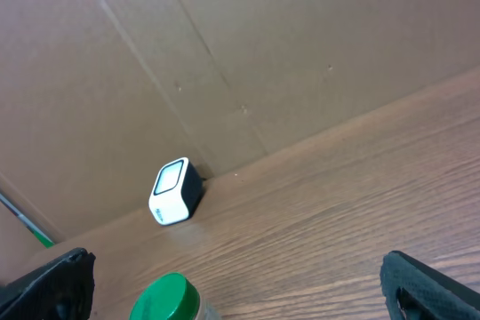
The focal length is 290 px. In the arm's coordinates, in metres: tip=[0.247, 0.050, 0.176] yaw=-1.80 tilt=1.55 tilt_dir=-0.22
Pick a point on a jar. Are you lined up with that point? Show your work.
Jar: at (169, 300)
Where the gripper would land if lowered straight down: below the picture
Gap right in the picture: about -0.144 m
Gap up in the picture: about 0.115 m
Picture right, in the arm's axes = (cos(yaw), sin(yaw)) = (cos(-1.80), sin(-1.80)) = (-0.227, -0.974)
Picture up, in the arm's axes = (-sin(yaw), cos(yaw)) = (0.974, -0.227)
Move = gap right * picture right + gap up * picture up = -0.144 * (-0.227, -0.974) + 0.115 * (0.974, -0.227) = (0.145, 0.114) m
New position = tip + move = (0.247, 0.050) + (0.145, 0.114) = (0.392, 0.164) m
Length of the move = sqrt(0.145^2 + 0.114^2) = 0.184 m
Lined up (within 0.02 m)? 0.184 >= 0.02, so no
